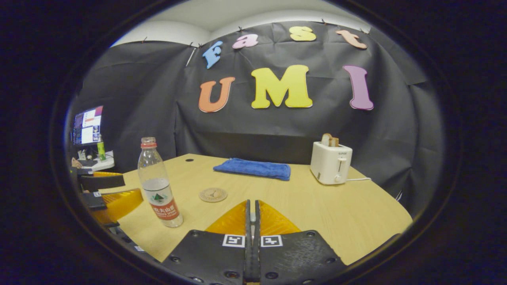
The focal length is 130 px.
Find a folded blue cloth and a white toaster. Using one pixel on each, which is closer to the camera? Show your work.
Folded blue cloth: at (253, 169), depth ≈ 54.4 cm
White toaster: at (330, 162), depth ≈ 39.0 cm
Depths: 39.0 < 54.4
Closer to the camera: white toaster
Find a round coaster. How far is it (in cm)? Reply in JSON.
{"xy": [213, 194], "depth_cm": 34.2}
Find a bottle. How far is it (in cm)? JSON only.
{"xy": [159, 186], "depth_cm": 16.2}
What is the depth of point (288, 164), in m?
0.68
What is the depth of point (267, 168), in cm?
56.3
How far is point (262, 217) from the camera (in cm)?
10.2
